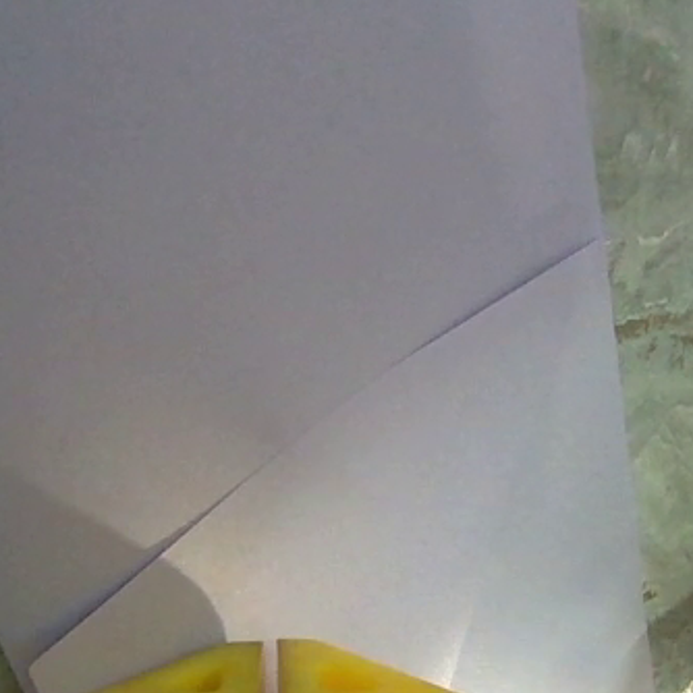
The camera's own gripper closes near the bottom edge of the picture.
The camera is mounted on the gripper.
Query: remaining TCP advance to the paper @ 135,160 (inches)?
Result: About 0.3 inches along the axis.
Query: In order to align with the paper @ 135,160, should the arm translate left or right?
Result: I'd say left.
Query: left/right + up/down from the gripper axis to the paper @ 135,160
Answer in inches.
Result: It's 0.5 inches left and 2.3 inches up.
